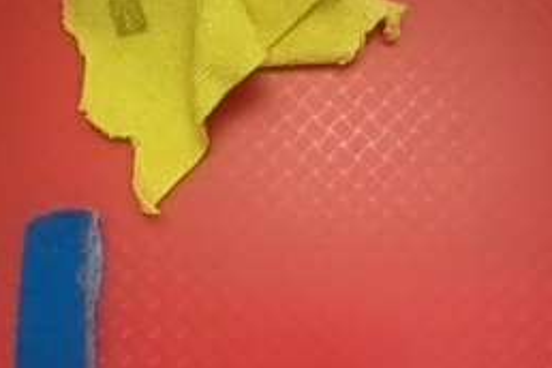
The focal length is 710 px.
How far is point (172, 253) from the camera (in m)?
0.309
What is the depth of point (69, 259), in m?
0.296
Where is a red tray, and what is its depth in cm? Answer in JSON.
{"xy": [538, 259], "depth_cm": 31.1}
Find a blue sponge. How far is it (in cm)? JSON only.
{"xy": [60, 300], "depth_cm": 29.4}
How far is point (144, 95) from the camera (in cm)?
31.1
